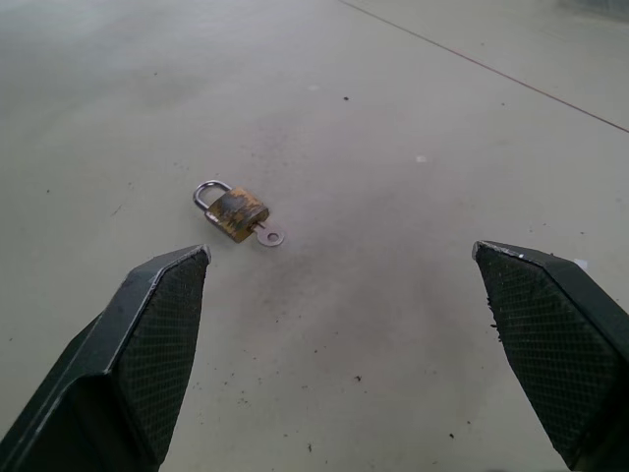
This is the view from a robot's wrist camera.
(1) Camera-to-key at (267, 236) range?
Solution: About 19.3 centimeters
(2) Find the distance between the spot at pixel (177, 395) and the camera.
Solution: About 7.5 centimeters
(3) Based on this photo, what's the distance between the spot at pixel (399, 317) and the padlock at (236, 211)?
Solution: About 9.5 centimeters
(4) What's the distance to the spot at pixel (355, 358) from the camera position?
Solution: About 14.6 centimeters
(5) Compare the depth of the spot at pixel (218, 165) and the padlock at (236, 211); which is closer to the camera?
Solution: The padlock at (236, 211)
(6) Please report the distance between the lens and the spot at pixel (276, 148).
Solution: About 23.3 centimeters
